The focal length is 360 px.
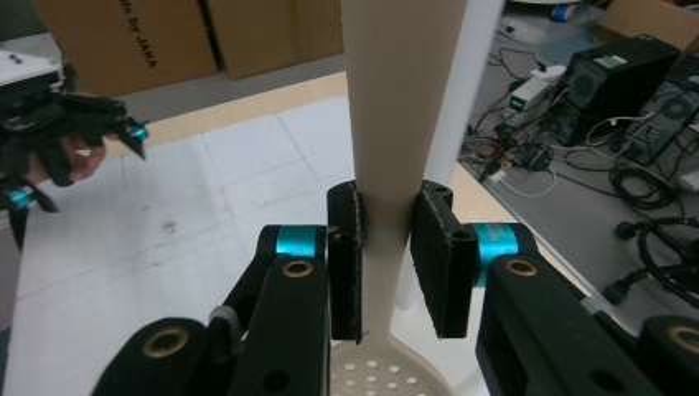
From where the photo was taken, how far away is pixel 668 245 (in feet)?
3.541

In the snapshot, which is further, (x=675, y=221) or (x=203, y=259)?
(x=675, y=221)

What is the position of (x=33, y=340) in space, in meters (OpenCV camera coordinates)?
(-0.326, 0.148, 0.369)

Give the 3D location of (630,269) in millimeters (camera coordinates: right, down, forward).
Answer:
(915, 235, 1156)

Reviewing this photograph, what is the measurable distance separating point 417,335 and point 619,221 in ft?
4.228

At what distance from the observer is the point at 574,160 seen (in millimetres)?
1478

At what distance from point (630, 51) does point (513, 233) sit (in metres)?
1.691

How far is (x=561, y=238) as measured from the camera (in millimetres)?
1244

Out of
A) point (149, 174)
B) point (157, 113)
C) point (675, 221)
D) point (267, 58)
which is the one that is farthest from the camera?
point (267, 58)

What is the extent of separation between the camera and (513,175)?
56.33 inches

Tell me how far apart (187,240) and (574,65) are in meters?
1.494

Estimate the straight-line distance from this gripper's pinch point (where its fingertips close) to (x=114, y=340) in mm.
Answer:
384

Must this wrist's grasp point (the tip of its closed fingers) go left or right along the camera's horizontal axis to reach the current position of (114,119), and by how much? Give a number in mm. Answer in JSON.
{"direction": "left", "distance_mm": 259}

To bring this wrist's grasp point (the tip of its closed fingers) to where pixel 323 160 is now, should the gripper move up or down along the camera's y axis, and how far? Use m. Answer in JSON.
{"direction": "up", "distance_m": 0.062}

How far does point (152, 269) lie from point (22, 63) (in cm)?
23.8

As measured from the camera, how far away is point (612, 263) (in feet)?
3.857

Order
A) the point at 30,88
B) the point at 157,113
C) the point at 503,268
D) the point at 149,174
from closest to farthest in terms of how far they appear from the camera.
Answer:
1. the point at 503,268
2. the point at 30,88
3. the point at 149,174
4. the point at 157,113

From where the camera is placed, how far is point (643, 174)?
4.462ft

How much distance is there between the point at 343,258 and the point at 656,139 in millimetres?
1725

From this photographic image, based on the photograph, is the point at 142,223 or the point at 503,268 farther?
the point at 142,223

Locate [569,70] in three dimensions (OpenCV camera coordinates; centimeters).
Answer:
(85.1, -49.2, 137.4)

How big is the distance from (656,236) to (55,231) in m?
1.484

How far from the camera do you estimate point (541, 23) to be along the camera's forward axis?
2.243 m

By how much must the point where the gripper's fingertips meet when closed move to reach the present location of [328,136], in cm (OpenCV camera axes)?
(-4.1, -10.5, 46.5)

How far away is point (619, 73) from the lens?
1.251 meters

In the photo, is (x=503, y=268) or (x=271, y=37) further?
(x=271, y=37)

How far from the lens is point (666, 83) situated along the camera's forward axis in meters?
1.232
